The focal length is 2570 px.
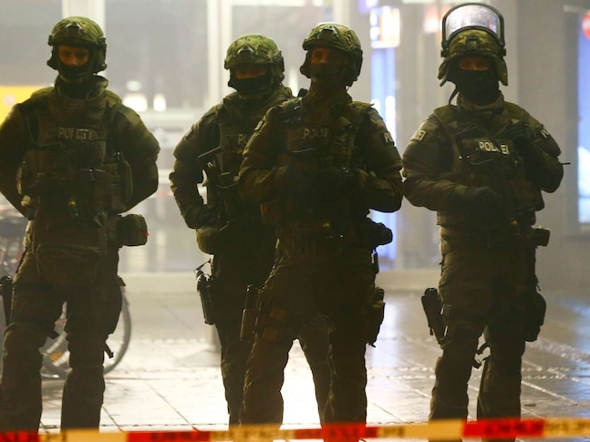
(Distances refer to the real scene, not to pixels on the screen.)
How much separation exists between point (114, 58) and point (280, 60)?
16.8 meters

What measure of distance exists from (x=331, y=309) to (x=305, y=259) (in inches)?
9.9

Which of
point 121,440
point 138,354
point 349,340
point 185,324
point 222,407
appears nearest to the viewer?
point 121,440

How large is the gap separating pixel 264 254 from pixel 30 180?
150 cm

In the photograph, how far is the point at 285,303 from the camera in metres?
11.0

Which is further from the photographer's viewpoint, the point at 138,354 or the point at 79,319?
the point at 138,354

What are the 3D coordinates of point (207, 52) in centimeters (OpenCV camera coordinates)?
(-101, -195, 2979)

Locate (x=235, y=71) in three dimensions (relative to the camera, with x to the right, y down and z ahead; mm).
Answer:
(-289, -730, 12550)

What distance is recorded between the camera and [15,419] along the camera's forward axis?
1149 cm

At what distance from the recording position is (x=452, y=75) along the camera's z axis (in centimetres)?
1240

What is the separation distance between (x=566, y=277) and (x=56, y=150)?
17761mm

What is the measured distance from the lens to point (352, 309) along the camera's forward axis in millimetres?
10959

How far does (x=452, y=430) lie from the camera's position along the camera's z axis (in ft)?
27.7

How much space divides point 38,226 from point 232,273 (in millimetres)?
1310

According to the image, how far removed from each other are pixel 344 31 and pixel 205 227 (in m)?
1.90

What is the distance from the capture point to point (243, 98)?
497 inches

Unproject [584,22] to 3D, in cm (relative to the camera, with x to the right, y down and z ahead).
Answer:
(321, -221, 2852)

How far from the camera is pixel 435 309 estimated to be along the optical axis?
40.0 ft

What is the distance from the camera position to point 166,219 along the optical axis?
29.7m

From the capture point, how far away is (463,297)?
12.0m

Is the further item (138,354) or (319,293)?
(138,354)

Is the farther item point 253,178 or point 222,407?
point 222,407

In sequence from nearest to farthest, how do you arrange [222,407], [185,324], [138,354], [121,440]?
[121,440]
[222,407]
[138,354]
[185,324]
